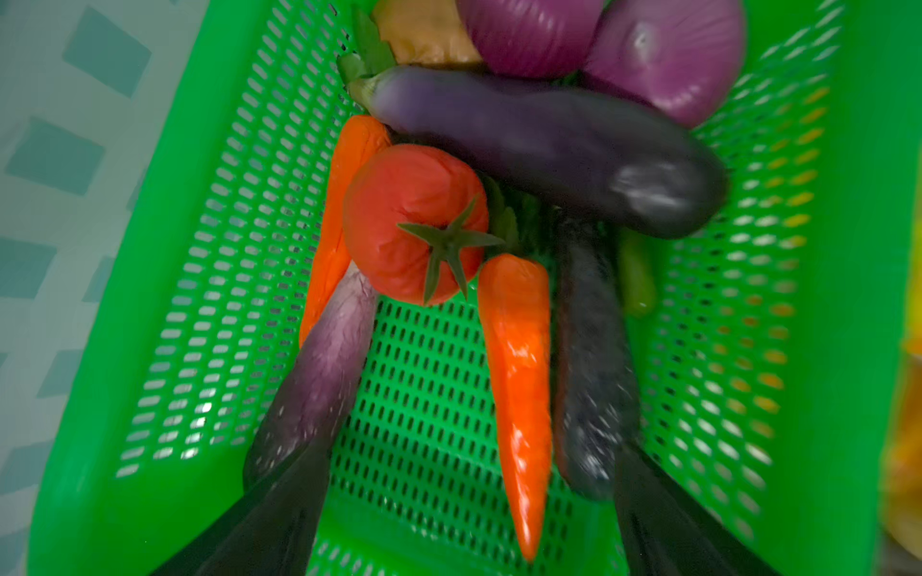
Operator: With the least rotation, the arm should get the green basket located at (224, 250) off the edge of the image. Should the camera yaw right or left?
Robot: right
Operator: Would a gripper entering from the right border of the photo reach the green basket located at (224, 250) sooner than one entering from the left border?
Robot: no
